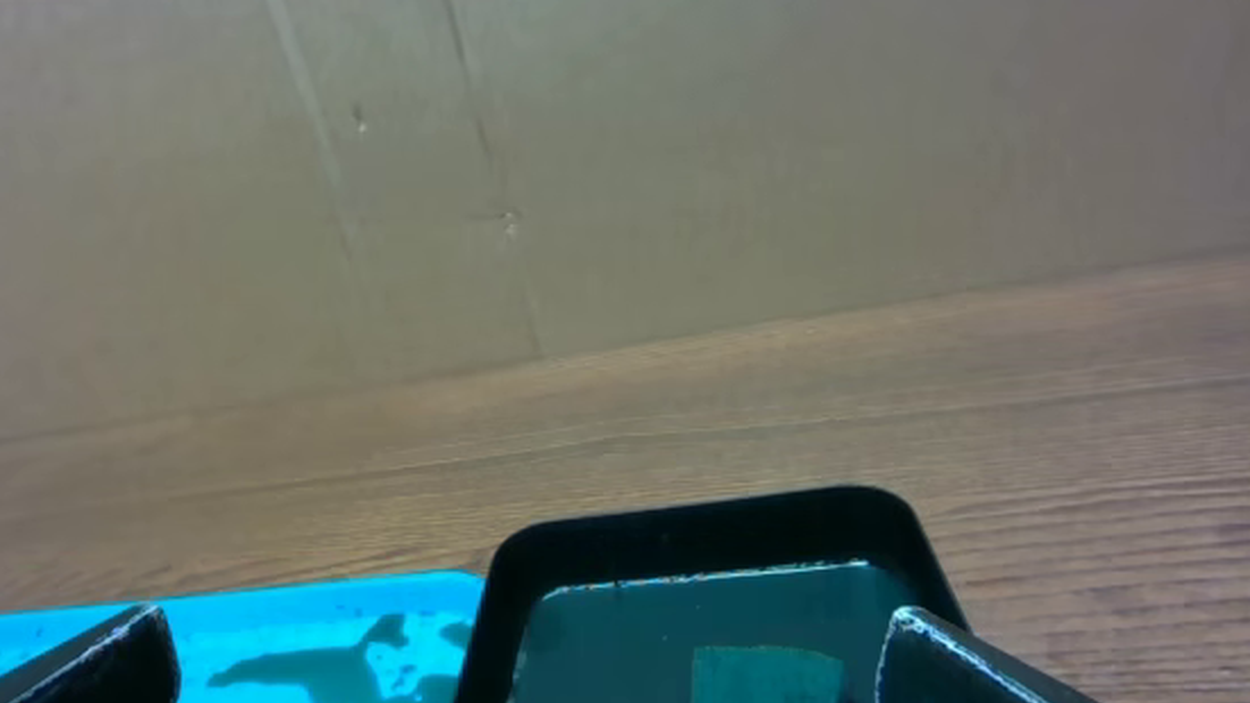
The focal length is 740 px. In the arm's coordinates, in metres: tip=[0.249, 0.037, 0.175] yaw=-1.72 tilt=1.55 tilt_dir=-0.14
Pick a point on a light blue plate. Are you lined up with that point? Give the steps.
Light blue plate: at (321, 663)
Spot straight below the gripper: below the image
Offset right in the image ≈ -0.157 m
Offset up in the image ≈ 0.203 m
Image right, in the arm's axes = (cos(yaw), sin(yaw)) = (cos(-1.72), sin(-1.72)) = (-0.149, -0.989)
Image up, in the arm's axes = (-sin(yaw), cos(yaw)) = (0.989, -0.149)
Move = offset right × image right + offset up × image up = -0.157 × (-0.149, -0.989) + 0.203 × (0.989, -0.149) = (0.224, 0.125) m
Target = tip + move = (0.249, 0.037) + (0.224, 0.125) = (0.473, 0.162) m
Length of the move = √(0.224² + 0.125²) = 0.257 m
Lined up (within 0.02 m)? 0.257 ≥ 0.02, so no
